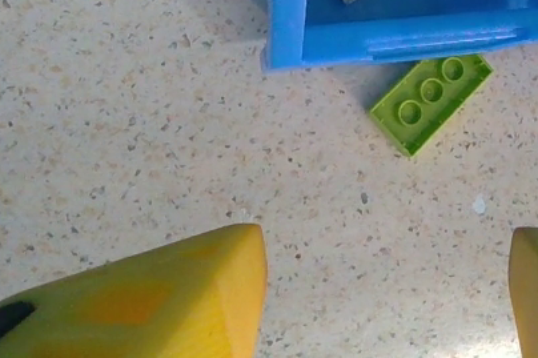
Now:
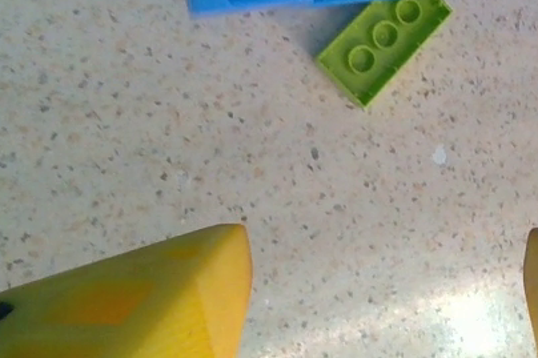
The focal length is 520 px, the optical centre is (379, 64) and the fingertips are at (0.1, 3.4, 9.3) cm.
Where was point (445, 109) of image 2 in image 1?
[484, 160]
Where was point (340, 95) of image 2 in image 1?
[388, 144]
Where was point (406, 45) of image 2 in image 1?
[450, 101]
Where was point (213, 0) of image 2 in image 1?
[290, 59]
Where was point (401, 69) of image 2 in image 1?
[445, 123]
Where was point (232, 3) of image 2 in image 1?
[304, 61]
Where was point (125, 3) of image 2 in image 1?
[205, 57]
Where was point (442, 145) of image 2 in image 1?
[482, 195]
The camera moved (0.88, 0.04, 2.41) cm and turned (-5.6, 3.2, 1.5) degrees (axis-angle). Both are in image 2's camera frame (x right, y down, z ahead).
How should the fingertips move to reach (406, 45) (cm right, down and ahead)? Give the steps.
In image 1: (450, 101)
Lens distortion: small
Corrected for the turn = (450, 101) rotated by (5.6, -3.2, -1.5) degrees = (421, 49)
Shift in x = 421 - 406 = 15 px
Pixels from centre = 421 - 379 = 42 px
Depth = (focal length · move right - pixels from centre · move ahead) / shift = (520 · 0.88 - 42 · 2.41) / 15 = (457.6 - 101.22) / 15 = 356.38 / 15 = 23.8 cm
Right of the camera = (x - centre x) · depth / focal length = (406 - 379) · 23.8 / 520 = 1.2 cm
Down from the camera = (y - centre y) · depth / focal length = (45 - 64) · 23.8 / 520 = -0.9 cm
From the fingertips = (right, down, depth) - fingertips = (1.2, -0.9, 23.8) - (0.1, 3.4, 9.3) = (1.1, -4.3, 14.5) cm
Between the fingers? no
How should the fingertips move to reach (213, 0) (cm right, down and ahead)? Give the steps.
In image 1: (290, 59)
Lens distortion: small
Corrected for the turn = (290, 59) rotated by (5.6, -3.2, -1.5) degrees = (258, 10)
Shift in x = 258 - 213 = 45 px
Pixels from centre = 258 - 379 = -121 px
Depth = (focal length · move right - pixels from centre · move ahead) / shift = (520 · 0.88 - (-121) · 2.41) / 45 = (457.6 - (-291.61)) / 45 = 749.21 / 45 = 16.6 cm
Right of the camera = (x - centre x) · depth / focal length = (213 - 379) · 16.6 / 520 = -5.3 cm
Down from the camera = (y - centre y) · depth / focal length = (0 - 64) · 16.6 / 520 = -2.0 cm
From the fingertips = (right, down, depth) - fingertips = (-5.3, -2.0, 16.6) - (0.1, 3.4, 9.3) = (-5.4, -5.4, 7.3) cm
Between the fingers? no
